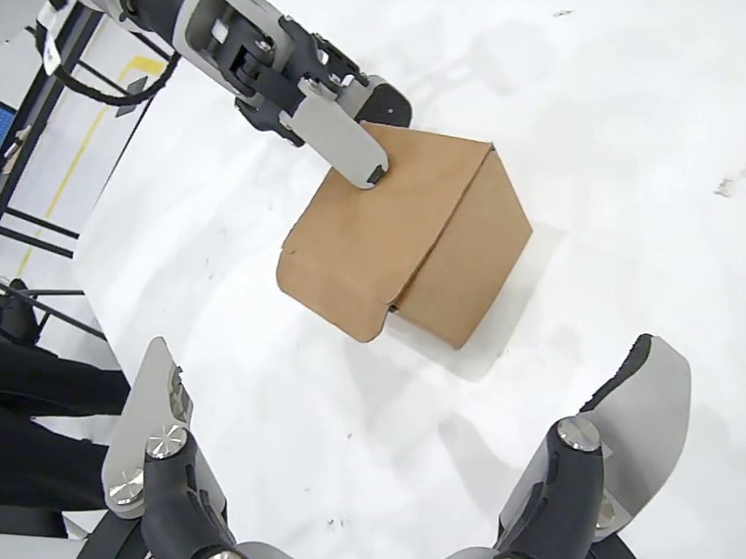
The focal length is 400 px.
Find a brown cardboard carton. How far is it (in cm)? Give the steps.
Location: (427, 246)
Endpoints: (348, 333), (472, 141)
Size in the image = √((472 − 348)² + (333 − 141)²) = 229 px
True size ≈ 10.1 cm
Distance = focal length × true size / size in the image = 400 × 10.1 / 229 = 17.6 cm
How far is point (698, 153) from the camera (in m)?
0.190
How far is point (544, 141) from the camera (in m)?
0.240
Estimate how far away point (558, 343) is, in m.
0.207
